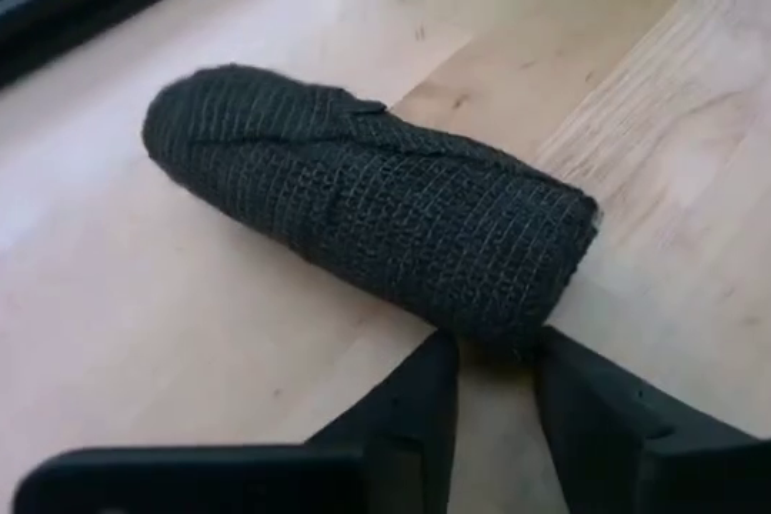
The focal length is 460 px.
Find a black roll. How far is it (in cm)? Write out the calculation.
Location: (370, 202)
Opposite edges: (325, 267), (398, 118)
Size in the image = sqrt((398 - 325)^2 + (267 - 118)^2) = 166 px
Actual size ≈ 3.6 cm
Depth = focal length * actual size / size in the image = 460 * 3.6 / 166 = 10.0 cm
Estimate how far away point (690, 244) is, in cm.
12.5
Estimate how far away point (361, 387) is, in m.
0.11
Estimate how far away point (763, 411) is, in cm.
10.5
